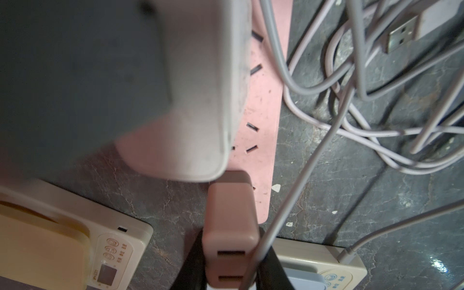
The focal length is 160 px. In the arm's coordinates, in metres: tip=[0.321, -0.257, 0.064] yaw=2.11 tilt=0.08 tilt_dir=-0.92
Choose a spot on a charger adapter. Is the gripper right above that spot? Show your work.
Charger adapter: pixel (229, 208)
Spot straight below the gripper: (230, 236)
Offset right in the image: about 0.000 m
Offset up in the image: about 0.025 m
Image right, in the arm's axes = (cos(yaw), sin(yaw)) = (cos(2.11), sin(2.11)) = (-0.513, 0.858)
Image up, in the arm's axes = (-sin(yaw), cos(yaw)) = (-0.858, -0.513)
Move = offset right * image right + offset up * image up = 0.000 * (-0.513, 0.858) + 0.025 * (-0.858, -0.513) = (-0.021, -0.013) m
New position = tip + move = (0.321, -0.257) + (-0.021, -0.013) = (0.300, -0.270) m
Length of the move = sqrt((-0.021)^2 + (-0.013)^2) = 0.025 m
Lined up (within 0.02 m)? 0.025 >= 0.02, so no
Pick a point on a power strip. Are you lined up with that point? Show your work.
Power strip: pixel (261, 126)
Spot straight below the gripper: (230, 236)
Offset right in the image: about 0.015 m
Offset up in the image: about 0.055 m
Image right, in the arm's axes = (cos(yaw), sin(yaw)) = (cos(2.11), sin(2.11)) = (-0.513, 0.858)
Image up, in the arm's axes = (-sin(yaw), cos(yaw)) = (-0.858, -0.513)
Move = offset right * image right + offset up * image up = 0.015 * (-0.513, 0.858) + 0.055 * (-0.858, -0.513) = (-0.055, -0.015) m
New position = tip + move = (0.321, -0.257) + (-0.055, -0.015) = (0.266, -0.272) m
Length of the move = sqrt((-0.055)^2 + (-0.015)^2) = 0.057 m
Lined up (within 0.02 m)? 0.057 >= 0.02, so no
